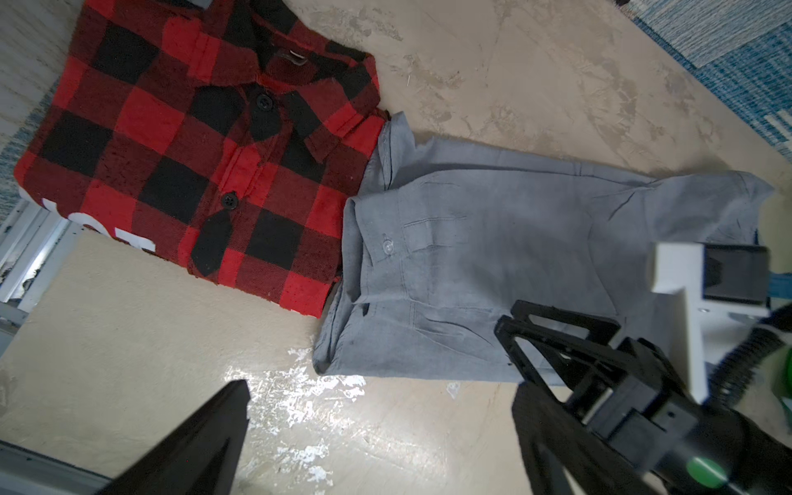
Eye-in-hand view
What two moves in the plane normal to the approach direction would put the TCP in line with the folded red-and-black plaid shirt seen at <193, 150>?
147 mm to the left and 48 mm up, roughly.
How much farther forward along the approach axis is the folded red-and-black plaid shirt seen at <193, 150> than the fingertips?
The folded red-and-black plaid shirt seen at <193, 150> is 169 mm ahead.
